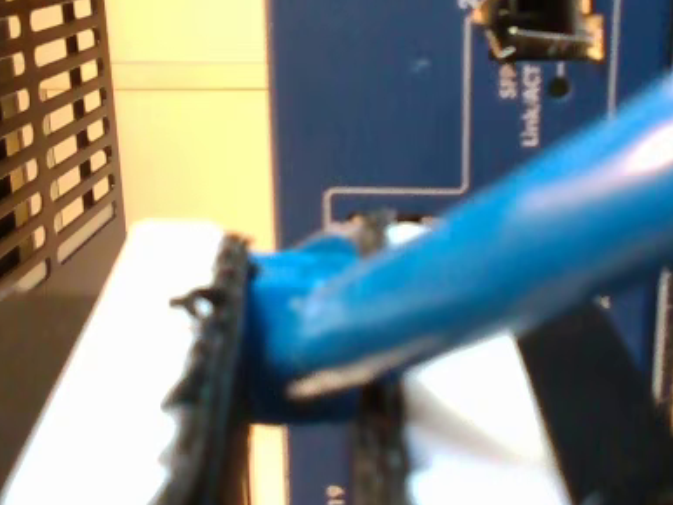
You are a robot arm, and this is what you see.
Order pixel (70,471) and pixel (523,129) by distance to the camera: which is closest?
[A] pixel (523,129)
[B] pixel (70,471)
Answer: [B] pixel (70,471)
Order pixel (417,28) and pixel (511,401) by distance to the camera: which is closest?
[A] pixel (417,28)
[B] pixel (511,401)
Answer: [B] pixel (511,401)
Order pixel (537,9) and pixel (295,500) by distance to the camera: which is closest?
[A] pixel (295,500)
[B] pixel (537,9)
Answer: [B] pixel (537,9)
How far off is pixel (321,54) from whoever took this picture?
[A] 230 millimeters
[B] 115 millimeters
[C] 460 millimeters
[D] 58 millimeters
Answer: [B] 115 millimeters
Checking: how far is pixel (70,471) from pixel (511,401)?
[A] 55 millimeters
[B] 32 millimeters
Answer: [B] 32 millimeters
